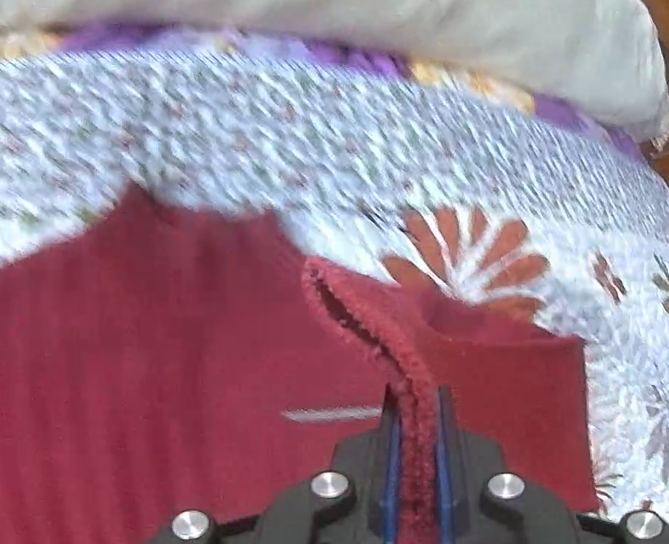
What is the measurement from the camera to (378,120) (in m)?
0.422

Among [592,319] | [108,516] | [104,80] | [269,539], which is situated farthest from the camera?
[592,319]

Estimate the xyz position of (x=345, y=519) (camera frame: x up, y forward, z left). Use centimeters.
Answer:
(-4.6, 7.5, -0.1)

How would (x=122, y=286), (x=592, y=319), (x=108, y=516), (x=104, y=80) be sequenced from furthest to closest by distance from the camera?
(x=592, y=319)
(x=104, y=80)
(x=122, y=286)
(x=108, y=516)

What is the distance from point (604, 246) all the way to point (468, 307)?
24.1 centimetres

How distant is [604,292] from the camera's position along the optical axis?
425 mm

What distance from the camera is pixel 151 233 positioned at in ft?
0.988

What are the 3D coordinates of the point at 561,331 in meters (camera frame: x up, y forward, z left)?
(-0.057, 0.391, -0.219)

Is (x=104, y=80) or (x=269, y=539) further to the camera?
(x=104, y=80)

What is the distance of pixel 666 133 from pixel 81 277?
98.9cm

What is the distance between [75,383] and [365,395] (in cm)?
20.2

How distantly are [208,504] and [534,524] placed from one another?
0.236 meters

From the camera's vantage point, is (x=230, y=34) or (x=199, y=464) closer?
(x=199, y=464)

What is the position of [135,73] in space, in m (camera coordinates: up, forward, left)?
(0.175, 0.345, 0.185)

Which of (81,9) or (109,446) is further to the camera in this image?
(81,9)

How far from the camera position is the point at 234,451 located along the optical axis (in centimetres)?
26.6

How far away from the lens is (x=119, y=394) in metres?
0.251

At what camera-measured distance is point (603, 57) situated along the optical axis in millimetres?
497

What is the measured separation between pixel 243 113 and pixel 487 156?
262 millimetres

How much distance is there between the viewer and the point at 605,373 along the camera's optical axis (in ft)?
1.283

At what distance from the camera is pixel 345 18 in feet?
1.317

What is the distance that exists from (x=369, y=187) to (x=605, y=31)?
42.8 centimetres

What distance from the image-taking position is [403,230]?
1.293 ft
